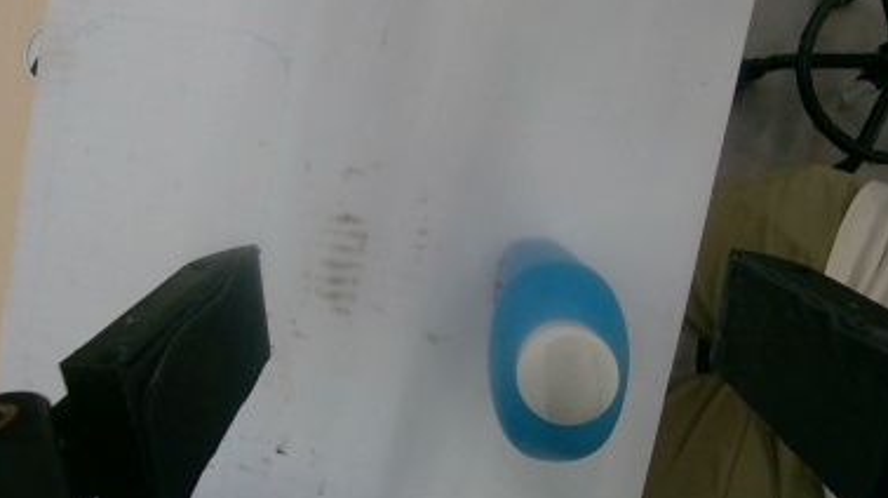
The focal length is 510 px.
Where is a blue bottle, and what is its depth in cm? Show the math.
Location: (560, 332)
Edges: (489, 350), (626, 350)
Size in pixels = 626 - 489 = 137 px
Actual size: about 4.9 cm
Depth = focal length * actual size / size in pixels = 510 * 4.9 / 137 = 18.2 cm
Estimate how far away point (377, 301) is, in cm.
36.6
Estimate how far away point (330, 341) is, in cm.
37.1
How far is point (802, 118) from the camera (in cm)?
91.5
